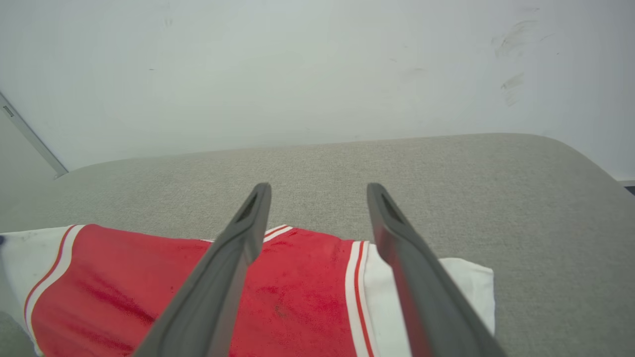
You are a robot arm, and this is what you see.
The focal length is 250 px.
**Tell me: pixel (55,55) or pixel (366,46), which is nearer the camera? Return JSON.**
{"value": "pixel (366,46)"}

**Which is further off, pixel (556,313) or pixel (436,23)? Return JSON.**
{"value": "pixel (436,23)"}

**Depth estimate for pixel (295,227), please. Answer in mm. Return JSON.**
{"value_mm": 291}

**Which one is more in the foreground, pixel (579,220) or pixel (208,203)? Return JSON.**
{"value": "pixel (579,220)"}

